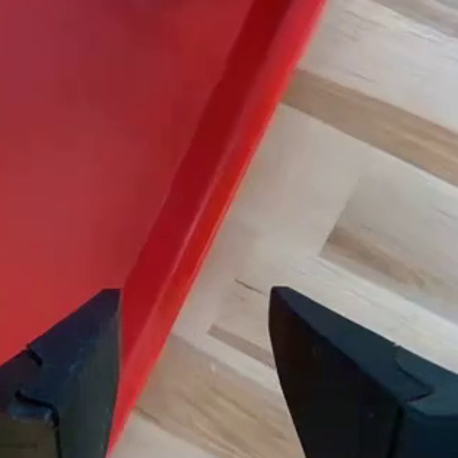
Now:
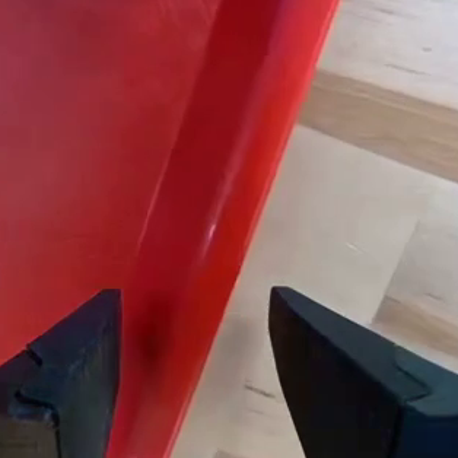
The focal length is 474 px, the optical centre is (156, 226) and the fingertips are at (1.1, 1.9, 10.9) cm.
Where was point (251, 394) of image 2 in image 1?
[239, 285]
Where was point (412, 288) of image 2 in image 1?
[354, 222]
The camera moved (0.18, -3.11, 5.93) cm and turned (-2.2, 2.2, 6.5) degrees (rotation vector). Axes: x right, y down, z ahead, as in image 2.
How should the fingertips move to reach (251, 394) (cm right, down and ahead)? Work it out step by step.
Same point in image 1: (239, 285)
Lens distortion: small
With the camera's turn undone = (239, 285) rotated by (2.2, -2.2, -6.5) degrees = (225, 258)
Shift in y = 258 - 394 = -136 px
Pixels from centre = 258 - 226 = 32 px
Depth = (focal length · move down - pixels from centre · move ahead) / shift = (474 · (-3.11) - 32 · 5.93) / (-136) = (-1474.14 - 189.76) / (-136) = -1663.9 / (-136) = 12.2 cm
Right of the camera = (x - centre x) · depth / focal length = (251 - 156) · 12.2 / 474 = 2.4 cm
Down from the camera = (y - centre y) · depth / focal length = (394 - 226) · 12.2 / 474 = 4.3 cm
Offset = (right, down, depth) - fingertips = (2.4, 4.3, 12.2) - (1.1, 1.9, 10.9) = (1.3, 2.4, 1.3) cm
Would the fingertips close on that exact spot? no
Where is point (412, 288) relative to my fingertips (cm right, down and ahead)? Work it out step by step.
Same point in image 1: (354, 222)
Lens distortion: small
With the camera's turn undone = (354, 222) rotated by (2.2, -2.2, -6.5) degrees = (331, 183)
Shift in y = 183 - 288 = -105 px
Pixels from centre = 183 - 226 = -43 px
Depth = (focal length · move down - pixels from centre · move ahead) / shift = (474 · (-3.11) - (-43) · 5.93) / (-105) = (-1474.14 - (-254.99)) / (-105) = -1219.15 / (-105) = 11.6 cm
Right of the camera = (x - centre x) · depth / focal length = (412 - 156) · 11.6 / 474 = 6.3 cm
Down from the camera = (y - centre y) · depth / focal length = (288 - 226) · 11.6 / 474 = 1.5 cm
Offset = (right, down, depth) - fingertips = (6.3, 1.5, 11.6) - (1.1, 1.9, 10.9) = (5.2, -0.4, 0.7) cm
Would the fingertips close on that exact spot? no
